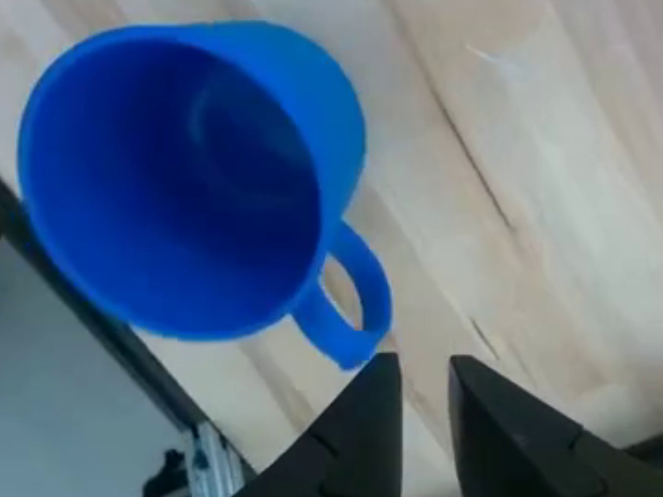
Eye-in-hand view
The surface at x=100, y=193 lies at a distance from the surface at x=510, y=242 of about 15.2 cm.
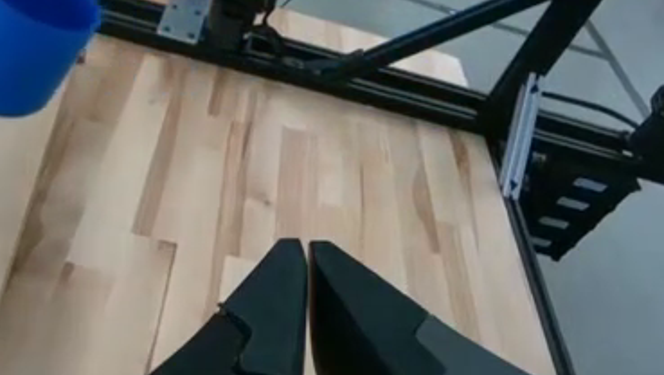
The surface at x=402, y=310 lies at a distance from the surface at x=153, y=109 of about 58.5 cm.
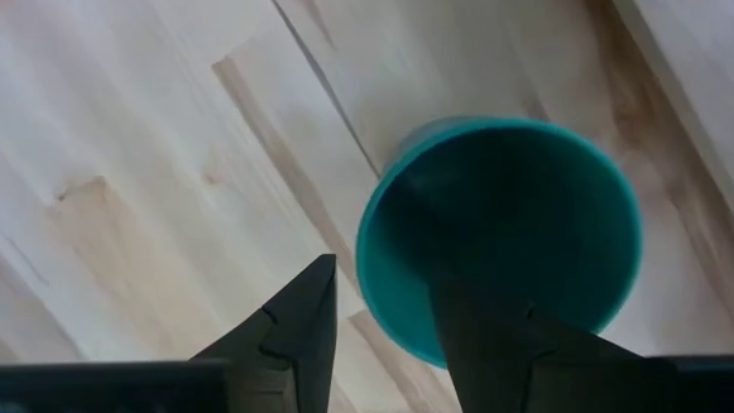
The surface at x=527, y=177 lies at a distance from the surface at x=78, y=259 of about 25.3 cm.
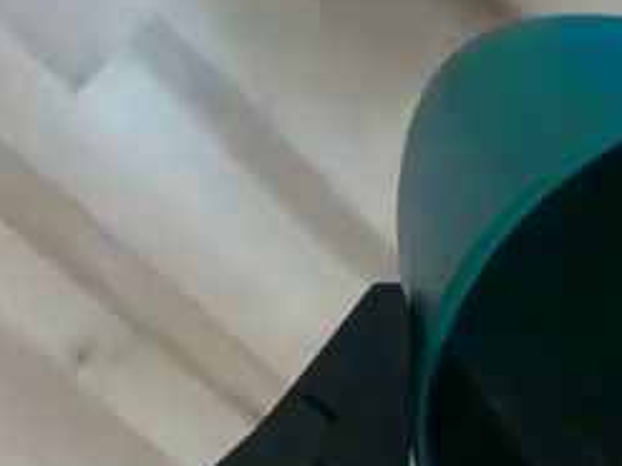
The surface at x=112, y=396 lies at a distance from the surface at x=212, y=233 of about 8.2 cm.
